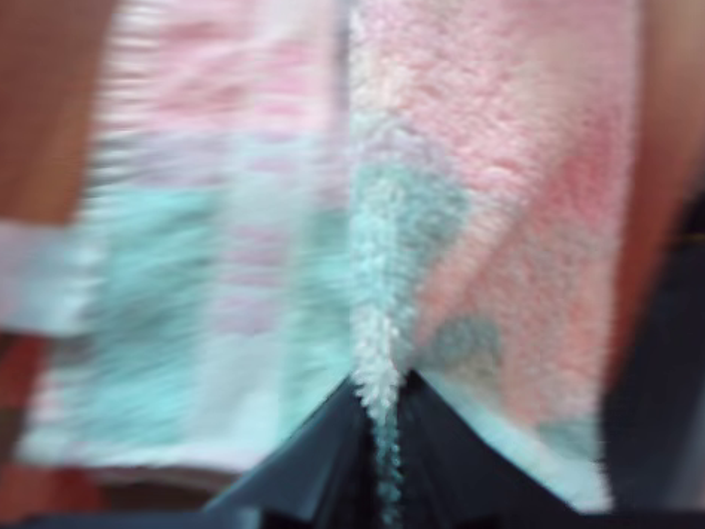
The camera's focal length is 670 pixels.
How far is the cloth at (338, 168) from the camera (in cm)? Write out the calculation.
Actual size ≈ 15.7 cm
Endpoints: (94, 149), (625, 191)
Apparent size = √((625 − 94)² + (191 − 149)²) = 533 px
Depth = focal length × actual size / apparent size = 670 × 15.7 / 533 = 19.7 cm
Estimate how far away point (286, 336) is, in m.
0.186
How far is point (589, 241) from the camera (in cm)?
19.0
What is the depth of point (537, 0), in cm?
19.5
